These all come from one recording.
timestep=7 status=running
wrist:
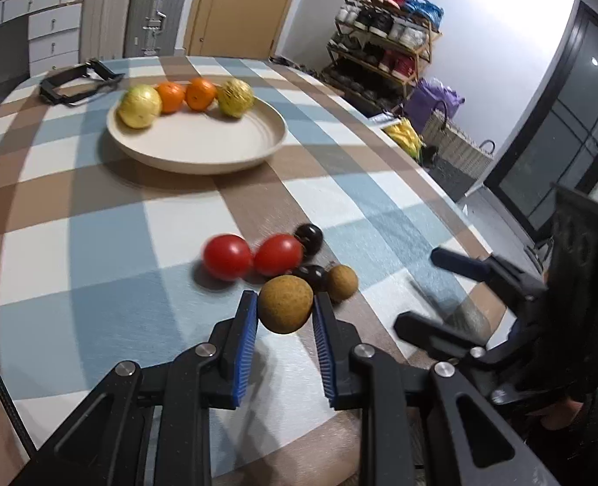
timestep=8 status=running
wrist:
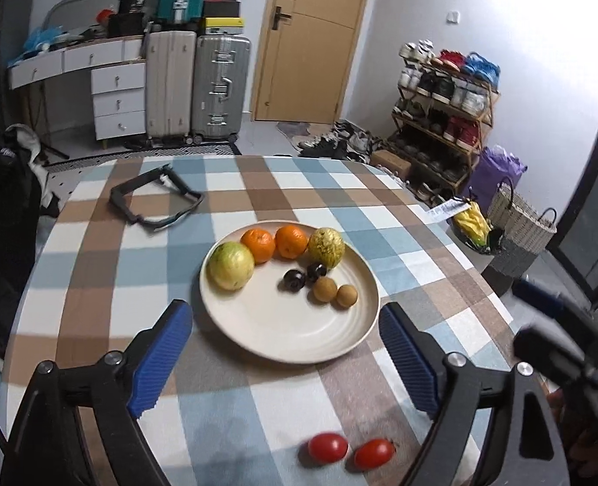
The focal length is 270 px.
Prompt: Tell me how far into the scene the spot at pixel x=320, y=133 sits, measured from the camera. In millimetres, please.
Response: 2200

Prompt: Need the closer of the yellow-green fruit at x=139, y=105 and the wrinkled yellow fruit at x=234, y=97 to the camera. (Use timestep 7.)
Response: yellow-green fruit

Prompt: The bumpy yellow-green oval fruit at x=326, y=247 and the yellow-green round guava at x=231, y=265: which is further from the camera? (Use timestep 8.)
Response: bumpy yellow-green oval fruit

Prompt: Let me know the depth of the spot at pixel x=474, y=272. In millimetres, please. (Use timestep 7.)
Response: 190

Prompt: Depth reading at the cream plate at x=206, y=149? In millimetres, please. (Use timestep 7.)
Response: 244

